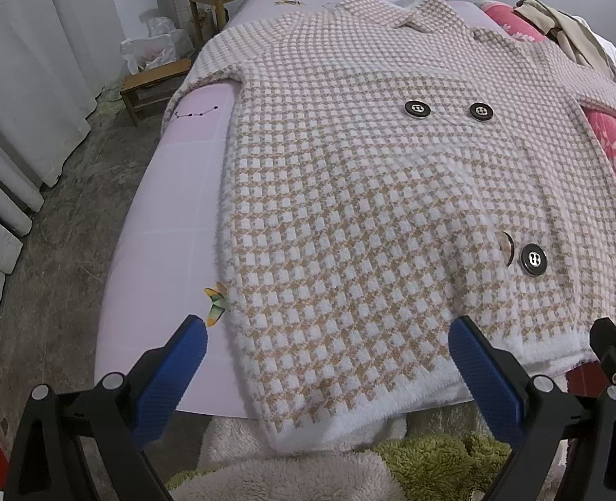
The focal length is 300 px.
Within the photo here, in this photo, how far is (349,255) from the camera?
0.620ft

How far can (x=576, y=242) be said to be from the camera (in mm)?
197

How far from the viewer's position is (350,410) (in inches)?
5.81

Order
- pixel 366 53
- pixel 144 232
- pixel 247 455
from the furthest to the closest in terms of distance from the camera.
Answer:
pixel 366 53
pixel 144 232
pixel 247 455

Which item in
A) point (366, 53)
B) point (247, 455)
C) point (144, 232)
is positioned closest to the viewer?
point (247, 455)

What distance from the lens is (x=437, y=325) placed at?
16.0 centimetres

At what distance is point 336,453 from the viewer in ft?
0.494

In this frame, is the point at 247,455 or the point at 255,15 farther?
the point at 255,15

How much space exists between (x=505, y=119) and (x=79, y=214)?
113.5 cm

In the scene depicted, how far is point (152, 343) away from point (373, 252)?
16.2cm

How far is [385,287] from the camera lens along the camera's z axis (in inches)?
6.92

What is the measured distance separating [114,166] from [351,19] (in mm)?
922

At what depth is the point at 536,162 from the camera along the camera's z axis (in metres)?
0.230

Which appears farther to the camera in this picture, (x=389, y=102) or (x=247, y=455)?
(x=389, y=102)

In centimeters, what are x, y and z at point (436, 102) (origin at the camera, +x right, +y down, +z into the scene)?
(13.0, -15.2, 25.9)

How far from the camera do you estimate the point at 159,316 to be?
0.188 meters

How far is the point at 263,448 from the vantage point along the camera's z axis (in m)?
0.158

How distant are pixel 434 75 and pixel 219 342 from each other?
0.334 metres

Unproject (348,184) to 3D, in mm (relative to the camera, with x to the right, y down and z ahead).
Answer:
(29, -47, 210)

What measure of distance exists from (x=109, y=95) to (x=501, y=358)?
169.4 cm

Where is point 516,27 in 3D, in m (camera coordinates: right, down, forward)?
(0.451, -0.486, 0.392)

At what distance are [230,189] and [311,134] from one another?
84 mm
